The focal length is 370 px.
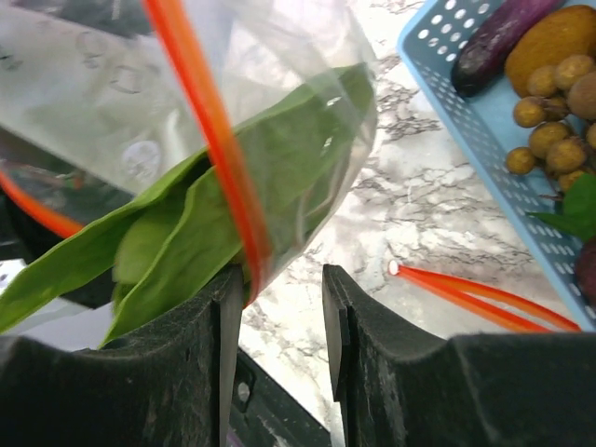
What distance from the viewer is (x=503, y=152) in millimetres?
316

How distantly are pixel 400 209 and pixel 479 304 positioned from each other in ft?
0.54

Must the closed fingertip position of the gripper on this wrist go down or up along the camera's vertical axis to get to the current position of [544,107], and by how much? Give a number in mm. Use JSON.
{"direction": "up", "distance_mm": 100}

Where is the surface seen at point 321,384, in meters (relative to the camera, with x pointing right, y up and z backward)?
(0.028, -0.203, -0.467)

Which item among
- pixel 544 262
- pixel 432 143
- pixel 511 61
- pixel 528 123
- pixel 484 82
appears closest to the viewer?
pixel 544 262

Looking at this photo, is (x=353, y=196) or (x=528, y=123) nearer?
(x=528, y=123)

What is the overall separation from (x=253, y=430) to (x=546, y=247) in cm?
49.9

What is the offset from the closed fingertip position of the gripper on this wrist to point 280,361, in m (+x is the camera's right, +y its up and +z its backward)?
(-0.021, -0.181, -0.384)

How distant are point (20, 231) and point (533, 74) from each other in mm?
368

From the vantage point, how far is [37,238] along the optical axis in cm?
24.9

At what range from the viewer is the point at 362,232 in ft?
1.45

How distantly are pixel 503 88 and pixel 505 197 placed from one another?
5.54 inches

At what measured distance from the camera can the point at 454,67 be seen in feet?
1.09

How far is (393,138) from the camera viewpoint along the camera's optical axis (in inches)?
16.69

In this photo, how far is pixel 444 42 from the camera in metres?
0.34

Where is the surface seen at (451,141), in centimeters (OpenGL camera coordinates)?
(15.3, 8.5, -36.8)

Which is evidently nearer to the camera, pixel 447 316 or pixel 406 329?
pixel 406 329

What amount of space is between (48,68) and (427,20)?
0.972 ft

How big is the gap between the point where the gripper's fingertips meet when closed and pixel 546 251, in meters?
0.18

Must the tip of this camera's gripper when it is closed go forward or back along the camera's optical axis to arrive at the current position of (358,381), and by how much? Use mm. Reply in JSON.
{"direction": "back", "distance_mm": 81}

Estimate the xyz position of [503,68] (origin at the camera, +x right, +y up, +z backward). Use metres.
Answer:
(0.178, 0.137, -0.316)

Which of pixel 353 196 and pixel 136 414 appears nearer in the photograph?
pixel 136 414

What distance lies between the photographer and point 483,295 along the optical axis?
0.30 m

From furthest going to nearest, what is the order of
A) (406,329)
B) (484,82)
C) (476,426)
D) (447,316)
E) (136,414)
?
1. (447,316)
2. (484,82)
3. (406,329)
4. (136,414)
5. (476,426)

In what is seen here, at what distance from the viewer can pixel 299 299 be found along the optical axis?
518mm

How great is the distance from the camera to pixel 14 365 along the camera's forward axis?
32mm

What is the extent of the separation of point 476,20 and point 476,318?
0.27 meters
